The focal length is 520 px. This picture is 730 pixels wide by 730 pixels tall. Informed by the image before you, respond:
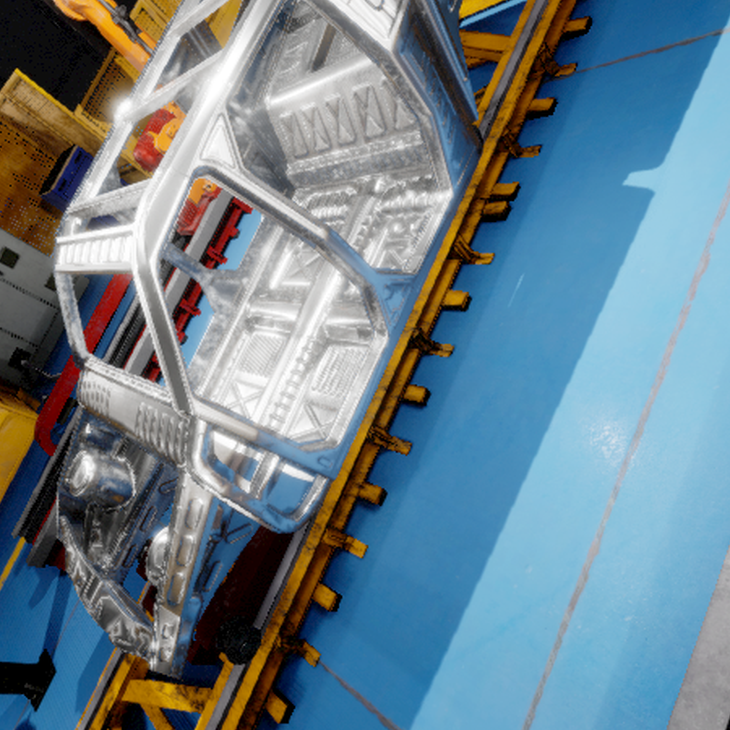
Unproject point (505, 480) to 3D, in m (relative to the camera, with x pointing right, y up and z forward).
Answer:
(0.70, -0.59, 2.62)

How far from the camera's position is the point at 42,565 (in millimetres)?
4754

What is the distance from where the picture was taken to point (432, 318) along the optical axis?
333 centimetres

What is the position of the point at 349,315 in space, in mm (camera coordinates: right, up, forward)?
(-107, 298, 3317)

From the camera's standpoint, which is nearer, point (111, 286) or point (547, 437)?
point (547, 437)

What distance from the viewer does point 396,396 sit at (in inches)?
126

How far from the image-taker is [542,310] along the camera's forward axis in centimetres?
297

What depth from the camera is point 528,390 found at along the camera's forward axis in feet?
9.15

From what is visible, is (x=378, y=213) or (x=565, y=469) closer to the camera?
(x=565, y=469)

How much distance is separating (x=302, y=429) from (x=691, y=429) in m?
2.00

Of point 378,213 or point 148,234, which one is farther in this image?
point 378,213

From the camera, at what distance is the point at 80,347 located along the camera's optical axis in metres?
3.19

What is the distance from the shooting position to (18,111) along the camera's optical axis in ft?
25.5

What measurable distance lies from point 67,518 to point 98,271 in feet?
6.13

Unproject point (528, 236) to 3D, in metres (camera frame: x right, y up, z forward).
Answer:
(0.97, 0.76, 3.28)

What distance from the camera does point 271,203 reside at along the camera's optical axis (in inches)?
88.9

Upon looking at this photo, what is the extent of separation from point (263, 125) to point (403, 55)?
183 cm

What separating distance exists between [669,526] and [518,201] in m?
2.15

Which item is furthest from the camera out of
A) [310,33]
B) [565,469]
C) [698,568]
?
[310,33]

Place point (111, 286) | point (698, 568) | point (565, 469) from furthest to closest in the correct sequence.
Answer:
point (111, 286) > point (565, 469) > point (698, 568)

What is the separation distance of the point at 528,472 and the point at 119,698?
317cm

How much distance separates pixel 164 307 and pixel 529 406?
1.84 m

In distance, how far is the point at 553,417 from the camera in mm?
2631
